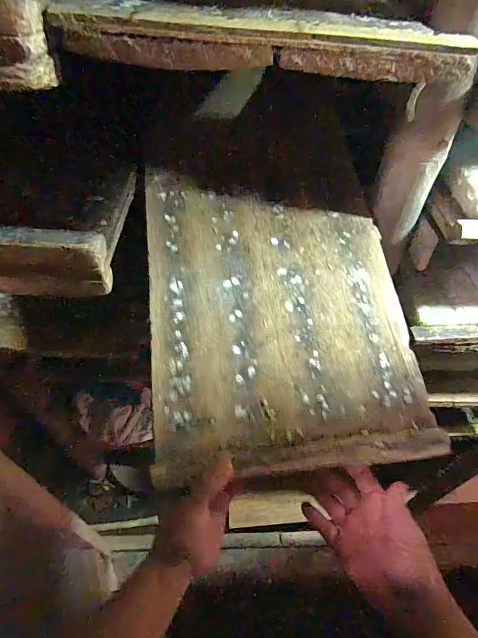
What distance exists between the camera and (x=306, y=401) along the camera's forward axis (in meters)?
0.421

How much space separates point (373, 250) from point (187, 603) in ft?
1.526

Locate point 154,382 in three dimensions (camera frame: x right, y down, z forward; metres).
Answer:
(-0.095, 0.071, 0.418)

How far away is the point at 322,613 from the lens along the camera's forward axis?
38.8 cm

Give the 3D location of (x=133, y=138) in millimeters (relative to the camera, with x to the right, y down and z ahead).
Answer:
(-152, -262, 535)

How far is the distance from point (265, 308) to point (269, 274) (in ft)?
0.162

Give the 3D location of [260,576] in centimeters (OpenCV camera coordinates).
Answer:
(2.3, 28.1, 40.9)

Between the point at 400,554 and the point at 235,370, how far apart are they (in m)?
0.242

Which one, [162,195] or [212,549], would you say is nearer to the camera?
[212,549]

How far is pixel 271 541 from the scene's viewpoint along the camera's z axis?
42.4 centimetres

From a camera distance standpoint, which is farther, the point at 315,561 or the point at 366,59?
the point at 315,561

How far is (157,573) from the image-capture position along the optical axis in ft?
1.250

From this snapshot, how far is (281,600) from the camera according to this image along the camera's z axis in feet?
1.306

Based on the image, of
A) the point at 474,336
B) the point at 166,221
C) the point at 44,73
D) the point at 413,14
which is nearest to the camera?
the point at 44,73

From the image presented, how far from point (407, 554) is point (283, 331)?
256mm

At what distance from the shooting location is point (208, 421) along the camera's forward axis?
0.401 metres

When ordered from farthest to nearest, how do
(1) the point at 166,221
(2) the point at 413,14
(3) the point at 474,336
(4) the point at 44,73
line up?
(3) the point at 474,336 → (1) the point at 166,221 → (2) the point at 413,14 → (4) the point at 44,73

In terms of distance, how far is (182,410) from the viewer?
1.331 ft

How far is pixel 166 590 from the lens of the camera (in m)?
0.377

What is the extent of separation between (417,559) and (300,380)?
20.0cm

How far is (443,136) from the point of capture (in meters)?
0.430

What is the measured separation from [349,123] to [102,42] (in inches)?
13.78
